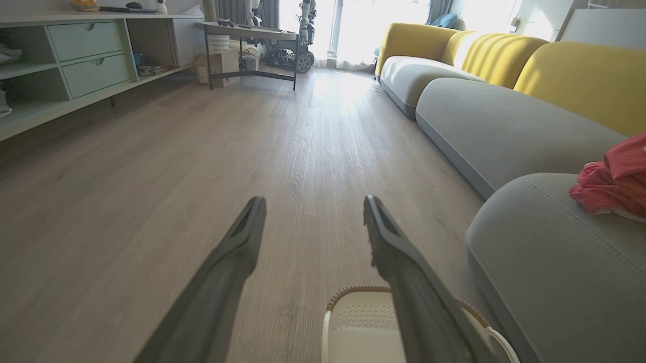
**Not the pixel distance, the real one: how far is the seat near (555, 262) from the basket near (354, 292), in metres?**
0.364

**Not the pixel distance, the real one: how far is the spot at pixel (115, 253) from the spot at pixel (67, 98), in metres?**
0.903

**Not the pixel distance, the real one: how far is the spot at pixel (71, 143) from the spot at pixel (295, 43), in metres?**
2.809

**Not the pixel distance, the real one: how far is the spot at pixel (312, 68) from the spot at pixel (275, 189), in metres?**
3.150

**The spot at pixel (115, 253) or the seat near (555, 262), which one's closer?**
seat near (555, 262)

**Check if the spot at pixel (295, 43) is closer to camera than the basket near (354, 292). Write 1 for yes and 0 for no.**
0

